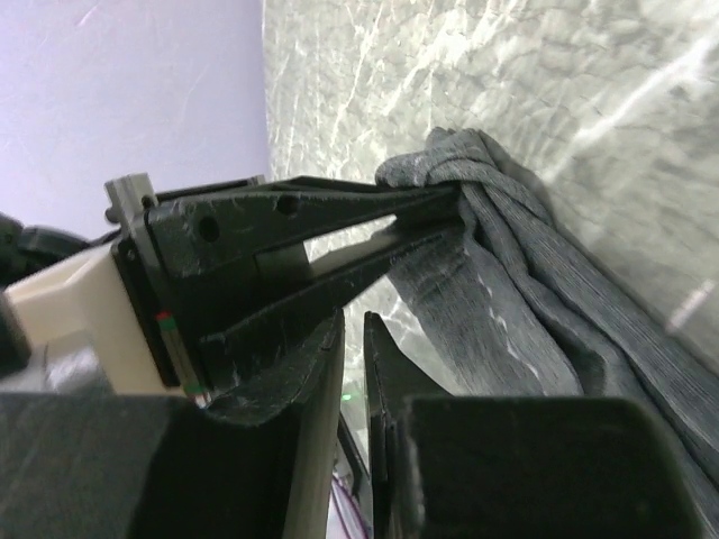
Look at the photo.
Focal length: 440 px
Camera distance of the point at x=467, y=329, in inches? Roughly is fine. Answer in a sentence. In this image, the depth of the point at x=467, y=329 is roughly 7in.
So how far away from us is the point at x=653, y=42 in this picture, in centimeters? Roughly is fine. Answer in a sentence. The camera is separated from the point at x=653, y=42 by 12cm.
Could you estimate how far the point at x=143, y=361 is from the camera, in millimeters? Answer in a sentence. The point at x=143, y=361 lies at roughly 136mm from the camera.
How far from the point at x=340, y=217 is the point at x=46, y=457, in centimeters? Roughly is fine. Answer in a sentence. The actual distance between the point at x=46, y=457 and the point at x=340, y=217 is close to 14cm.
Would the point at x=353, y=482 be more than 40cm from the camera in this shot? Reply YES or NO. YES.
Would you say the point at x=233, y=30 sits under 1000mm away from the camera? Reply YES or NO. YES.
